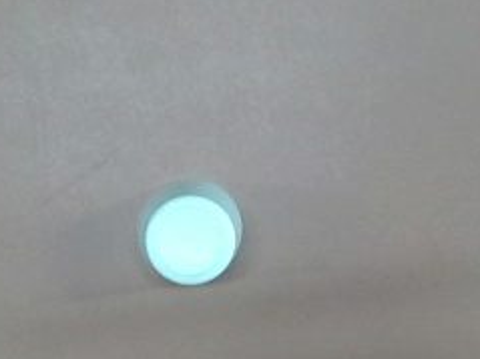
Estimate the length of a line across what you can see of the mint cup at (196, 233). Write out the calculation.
Actual size ≈ 6.3 cm
Opposite edges: (141, 233), (242, 233)
Size in pixels = 242 - 141 = 101 px
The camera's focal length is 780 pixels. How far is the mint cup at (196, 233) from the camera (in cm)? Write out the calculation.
Depth = focal length · actual size / size in pixels = 780 · 6.3 / 101 = 48.7 cm
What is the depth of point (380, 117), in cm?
55.3
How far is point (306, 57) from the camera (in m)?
0.547
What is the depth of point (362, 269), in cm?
56.7
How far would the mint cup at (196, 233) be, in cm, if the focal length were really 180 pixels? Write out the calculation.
Depth = focal length · actual size / size in pixels = 180 · 6.3 / 101 = 11.2 cm
